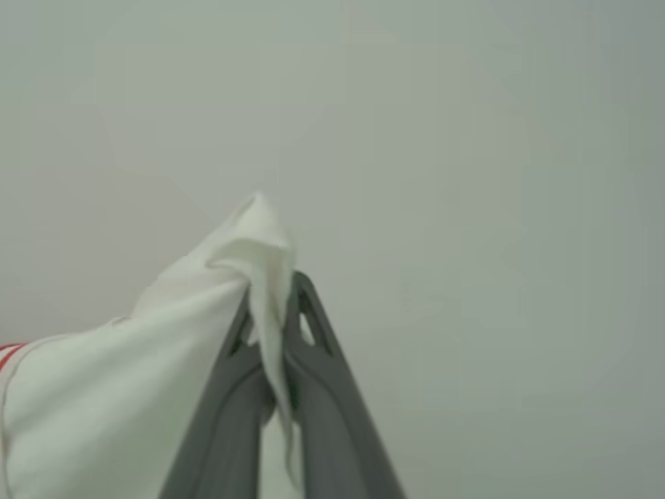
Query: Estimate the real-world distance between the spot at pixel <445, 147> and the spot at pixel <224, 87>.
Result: 171 mm
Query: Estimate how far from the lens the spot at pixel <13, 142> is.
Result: 342 mm
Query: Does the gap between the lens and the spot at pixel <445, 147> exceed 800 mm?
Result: nope
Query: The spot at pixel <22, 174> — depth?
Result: 342 mm
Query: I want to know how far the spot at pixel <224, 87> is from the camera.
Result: 349 mm
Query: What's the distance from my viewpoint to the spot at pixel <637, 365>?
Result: 345 mm
